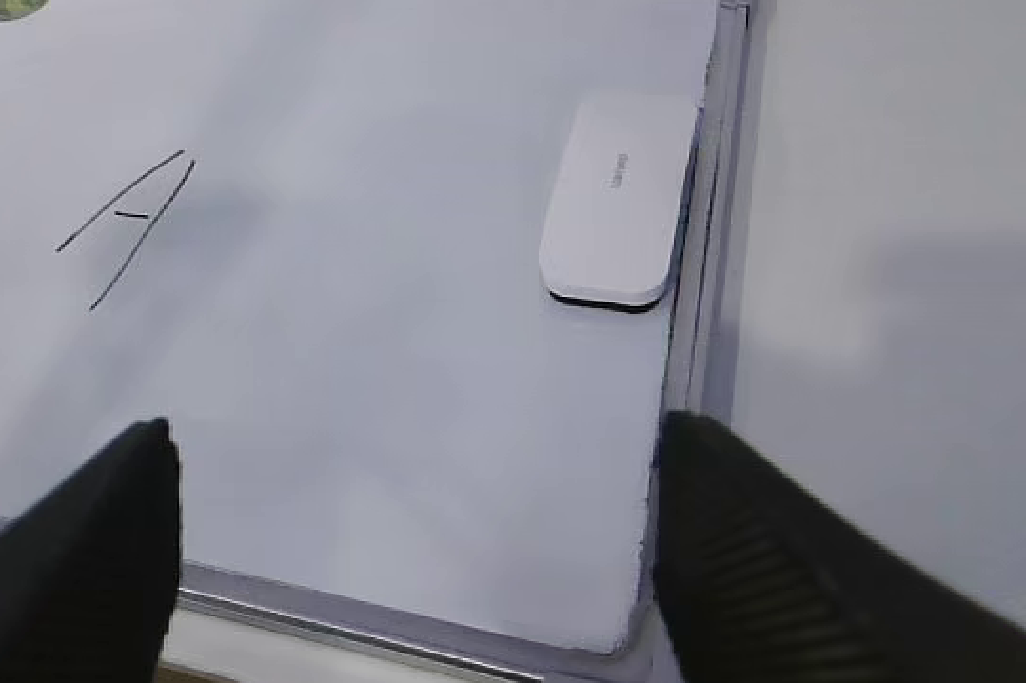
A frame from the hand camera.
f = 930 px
Grasp planning: width of the eraser?

It measures about 6.3 cm.

What is the distance between the camera and the eraser?

Close to 45.0 cm.

